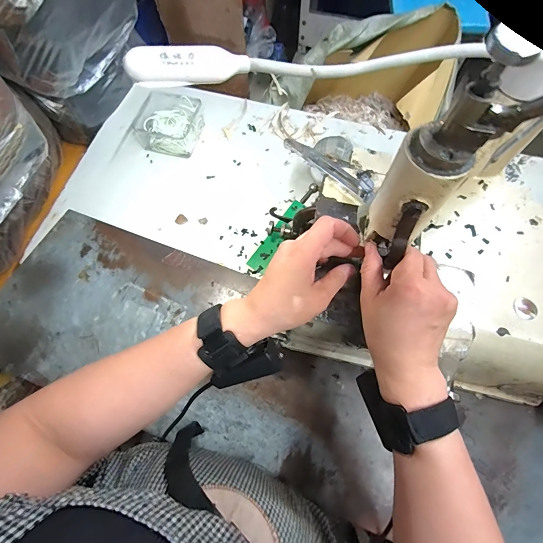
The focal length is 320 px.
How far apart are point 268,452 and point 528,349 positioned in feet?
1.05

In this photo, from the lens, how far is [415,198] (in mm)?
230

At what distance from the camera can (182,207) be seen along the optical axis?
1.815 feet

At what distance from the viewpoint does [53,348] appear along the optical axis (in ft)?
1.50

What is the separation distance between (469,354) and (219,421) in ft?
1.04

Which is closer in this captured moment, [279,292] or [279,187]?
[279,292]

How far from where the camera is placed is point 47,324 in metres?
0.47

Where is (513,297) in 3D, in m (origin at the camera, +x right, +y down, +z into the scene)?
(0.264, 0.028, 0.349)

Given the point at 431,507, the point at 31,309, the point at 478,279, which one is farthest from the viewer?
the point at 31,309

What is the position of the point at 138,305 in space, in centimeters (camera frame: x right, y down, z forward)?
(-20.2, 5.1, 48.3)

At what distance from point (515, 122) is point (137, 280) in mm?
481

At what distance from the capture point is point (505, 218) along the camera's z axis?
0.39 m

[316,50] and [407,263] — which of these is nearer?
[407,263]

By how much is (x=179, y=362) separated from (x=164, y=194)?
376 mm

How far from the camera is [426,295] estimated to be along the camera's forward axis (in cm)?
24.6

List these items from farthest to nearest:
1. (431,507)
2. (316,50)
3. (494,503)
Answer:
(316,50) > (494,503) > (431,507)

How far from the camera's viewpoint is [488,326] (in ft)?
1.10

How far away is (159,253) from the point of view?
1.687 feet

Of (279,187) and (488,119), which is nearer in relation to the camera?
(488,119)

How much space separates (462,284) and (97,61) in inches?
26.05

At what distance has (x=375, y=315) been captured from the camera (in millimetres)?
269

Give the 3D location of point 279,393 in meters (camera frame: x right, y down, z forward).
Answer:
(0.011, 0.170, 0.443)

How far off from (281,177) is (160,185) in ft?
0.72
